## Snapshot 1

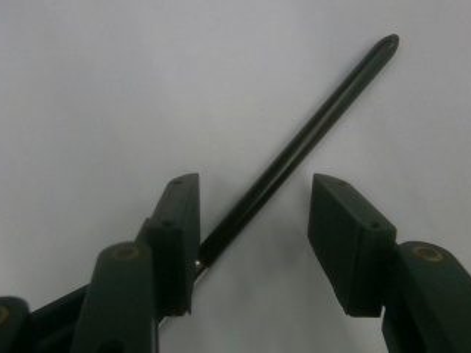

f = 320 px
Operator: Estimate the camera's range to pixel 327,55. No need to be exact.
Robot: 114 mm.
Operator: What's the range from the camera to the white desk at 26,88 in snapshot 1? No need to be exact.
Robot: Approximately 113 mm.
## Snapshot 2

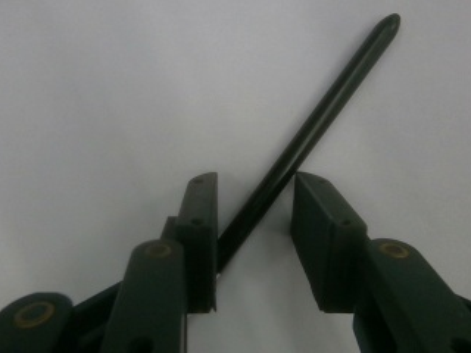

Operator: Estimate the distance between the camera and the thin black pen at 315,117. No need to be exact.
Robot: Maybe 105 mm.
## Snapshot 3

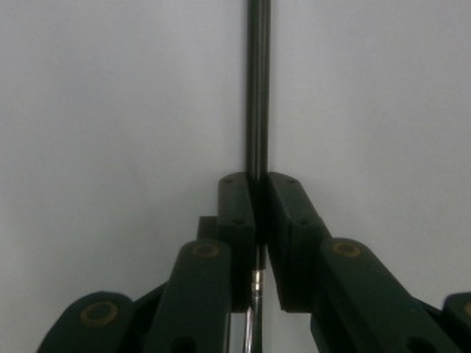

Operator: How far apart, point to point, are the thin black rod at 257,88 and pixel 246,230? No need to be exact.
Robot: It's about 50 mm.
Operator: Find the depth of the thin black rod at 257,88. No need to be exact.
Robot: Close to 101 mm.
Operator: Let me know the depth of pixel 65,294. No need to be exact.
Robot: Somewhere near 110 mm.
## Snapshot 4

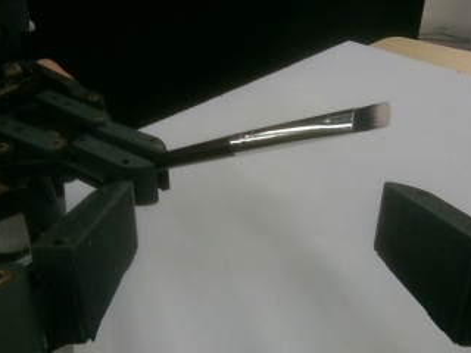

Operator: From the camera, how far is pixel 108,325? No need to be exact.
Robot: Somewhere near 235 mm.
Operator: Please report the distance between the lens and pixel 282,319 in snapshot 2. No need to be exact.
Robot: Depth: 110 mm.
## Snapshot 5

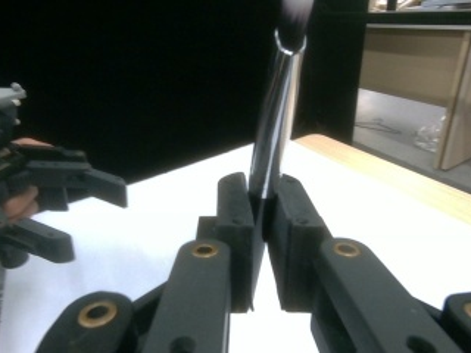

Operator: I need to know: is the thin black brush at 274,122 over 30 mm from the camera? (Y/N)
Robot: Y
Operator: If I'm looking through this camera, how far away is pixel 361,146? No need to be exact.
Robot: Roughly 2039 mm from the viewpoint.
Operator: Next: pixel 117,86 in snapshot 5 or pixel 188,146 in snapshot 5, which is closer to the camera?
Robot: It looks like pixel 117,86 in snapshot 5 is nearer.
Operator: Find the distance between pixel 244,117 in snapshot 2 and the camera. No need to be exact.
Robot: The depth is 107 mm.
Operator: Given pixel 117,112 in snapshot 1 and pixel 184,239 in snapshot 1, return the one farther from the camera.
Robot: I'd go with pixel 117,112 in snapshot 1.
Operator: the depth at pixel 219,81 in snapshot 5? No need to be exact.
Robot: Looks like 1211 mm.
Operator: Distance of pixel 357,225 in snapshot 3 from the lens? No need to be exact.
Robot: Around 109 mm.
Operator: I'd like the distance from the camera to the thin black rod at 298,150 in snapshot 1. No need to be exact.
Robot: Maybe 109 mm.
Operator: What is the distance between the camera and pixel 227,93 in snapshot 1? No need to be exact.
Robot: Pixel 227,93 in snapshot 1 sits about 113 mm away.
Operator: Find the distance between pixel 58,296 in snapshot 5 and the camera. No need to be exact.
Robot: The camera is 335 mm from pixel 58,296 in snapshot 5.
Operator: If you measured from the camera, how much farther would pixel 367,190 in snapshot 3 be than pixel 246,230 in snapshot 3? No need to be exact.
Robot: My estimate is 37 mm.
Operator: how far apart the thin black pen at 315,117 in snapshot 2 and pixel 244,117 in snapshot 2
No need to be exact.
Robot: It's about 23 mm.
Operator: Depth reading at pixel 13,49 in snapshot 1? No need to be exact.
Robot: The depth is 114 mm.
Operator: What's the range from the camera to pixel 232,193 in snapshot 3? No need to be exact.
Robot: That's 85 mm.
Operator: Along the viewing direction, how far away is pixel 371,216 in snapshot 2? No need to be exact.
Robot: Roughly 109 mm.
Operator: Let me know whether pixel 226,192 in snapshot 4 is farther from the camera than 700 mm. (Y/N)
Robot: N
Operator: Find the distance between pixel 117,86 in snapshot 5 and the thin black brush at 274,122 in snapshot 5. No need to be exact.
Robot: Straight line: 1073 mm.
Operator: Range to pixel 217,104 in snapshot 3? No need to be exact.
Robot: Looks like 104 mm.
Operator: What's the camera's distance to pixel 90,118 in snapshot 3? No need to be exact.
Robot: That's 104 mm.
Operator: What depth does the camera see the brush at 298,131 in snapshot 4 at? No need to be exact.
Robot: Depth: 92 mm.
